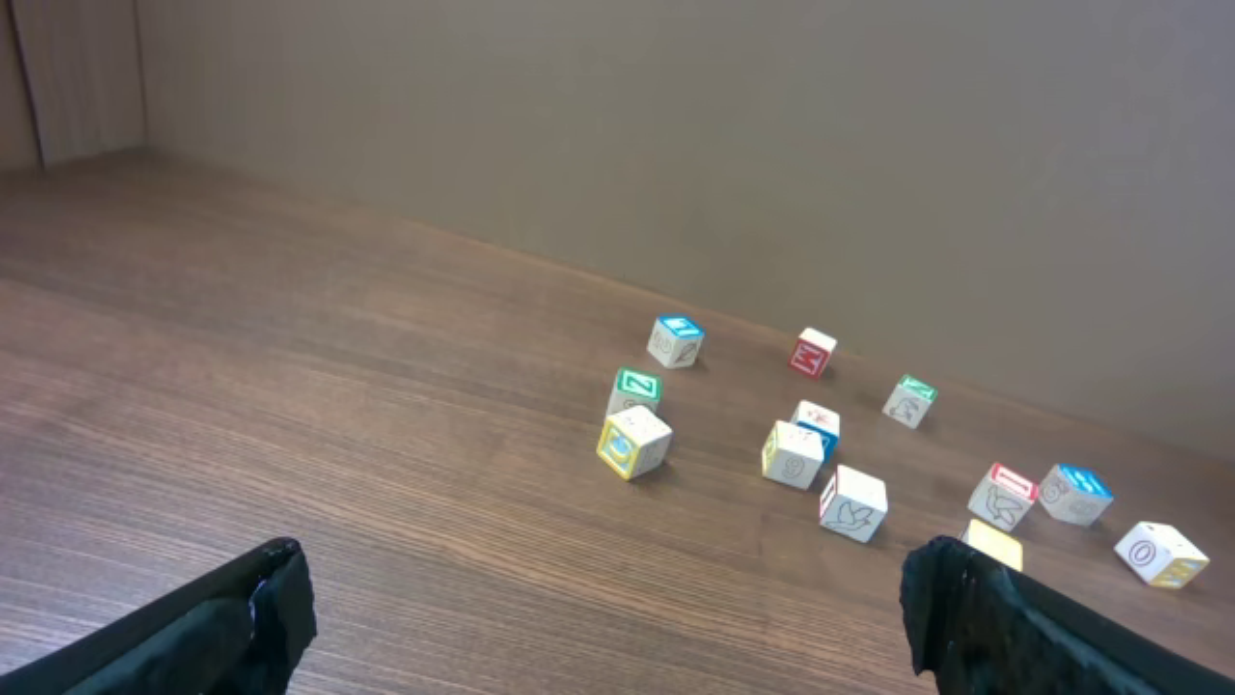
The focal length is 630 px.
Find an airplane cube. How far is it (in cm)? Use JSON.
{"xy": [1160, 553], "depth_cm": 41.6}
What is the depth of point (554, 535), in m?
0.325
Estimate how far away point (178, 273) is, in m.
0.443
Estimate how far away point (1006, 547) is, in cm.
37.9
